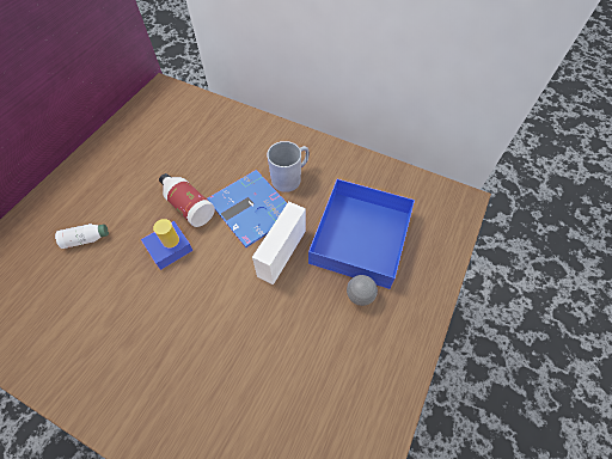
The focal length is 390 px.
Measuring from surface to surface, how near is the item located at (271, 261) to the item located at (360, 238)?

3.6 centimetres

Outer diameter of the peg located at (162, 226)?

4.0 centimetres

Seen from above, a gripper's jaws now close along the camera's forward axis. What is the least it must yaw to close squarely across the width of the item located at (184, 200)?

44 deg

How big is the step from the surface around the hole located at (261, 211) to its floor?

0.6 centimetres

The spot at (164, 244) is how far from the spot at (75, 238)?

21.7 centimetres

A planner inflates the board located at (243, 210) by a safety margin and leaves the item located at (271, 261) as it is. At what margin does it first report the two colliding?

1.3 centimetres

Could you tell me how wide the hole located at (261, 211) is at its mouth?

3.0 centimetres

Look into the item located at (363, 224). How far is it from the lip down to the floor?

5.9 centimetres

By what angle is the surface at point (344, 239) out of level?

0 deg

